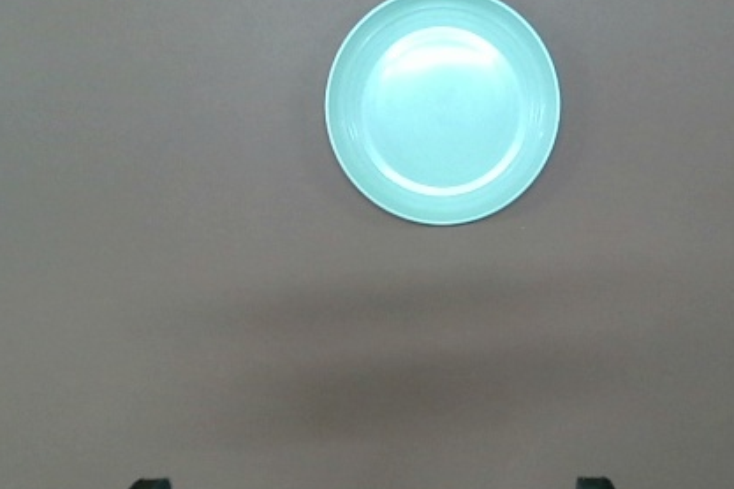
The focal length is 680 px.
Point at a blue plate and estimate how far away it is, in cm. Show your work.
Position in the image: (442, 81)
Endpoints: (326, 105), (558, 105)
Size in the image = 558 − 326 = 232 px
True size ≈ 19.6 cm
Distance from the camera = focal length × true size / size in the image = 680 × 19.6 / 232 = 57.4 cm
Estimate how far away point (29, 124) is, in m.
0.594
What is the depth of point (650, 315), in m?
0.634
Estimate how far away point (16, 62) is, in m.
0.585
